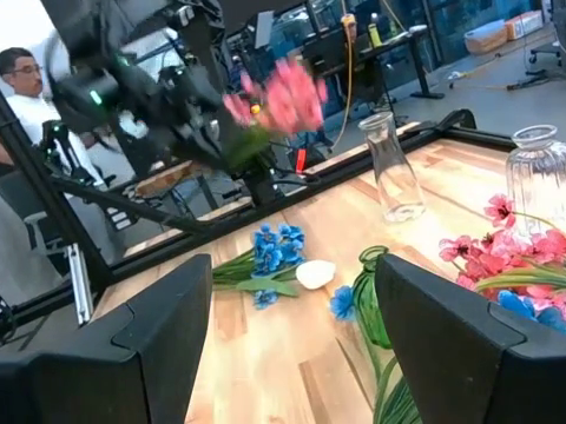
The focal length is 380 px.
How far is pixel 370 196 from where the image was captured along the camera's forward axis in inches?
21.36

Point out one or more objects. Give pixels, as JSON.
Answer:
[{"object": "person", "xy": [15, 72]}]

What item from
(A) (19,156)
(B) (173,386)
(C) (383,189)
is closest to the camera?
(B) (173,386)

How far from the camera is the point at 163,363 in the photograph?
0.221 feet

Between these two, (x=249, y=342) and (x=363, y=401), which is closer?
(x=363, y=401)

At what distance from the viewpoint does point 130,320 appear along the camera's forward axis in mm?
66

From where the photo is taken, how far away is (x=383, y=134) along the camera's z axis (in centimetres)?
48.2

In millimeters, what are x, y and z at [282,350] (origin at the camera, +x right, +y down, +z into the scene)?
(-1, 124, 344)

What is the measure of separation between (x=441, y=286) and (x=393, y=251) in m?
0.34

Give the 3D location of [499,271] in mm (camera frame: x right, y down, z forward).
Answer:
(175, 48, 316)

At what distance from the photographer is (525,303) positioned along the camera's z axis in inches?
10.14

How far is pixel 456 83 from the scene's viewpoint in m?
3.55

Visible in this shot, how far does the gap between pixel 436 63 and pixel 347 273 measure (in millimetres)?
4176

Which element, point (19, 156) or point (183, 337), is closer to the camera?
point (183, 337)

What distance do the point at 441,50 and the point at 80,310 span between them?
4269 mm

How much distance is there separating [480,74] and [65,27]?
150.77 inches

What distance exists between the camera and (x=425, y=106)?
10.660 feet

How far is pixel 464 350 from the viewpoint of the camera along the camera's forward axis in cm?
6.9
